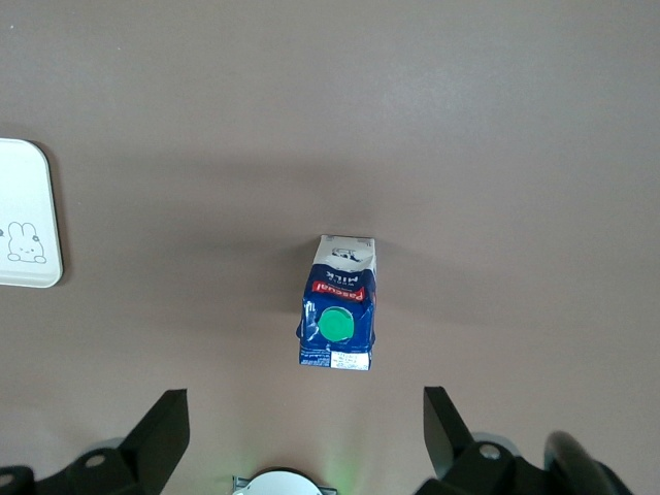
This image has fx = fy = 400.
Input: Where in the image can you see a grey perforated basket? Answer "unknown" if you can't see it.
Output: unknown
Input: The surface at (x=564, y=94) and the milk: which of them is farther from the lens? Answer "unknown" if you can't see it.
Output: the surface at (x=564, y=94)
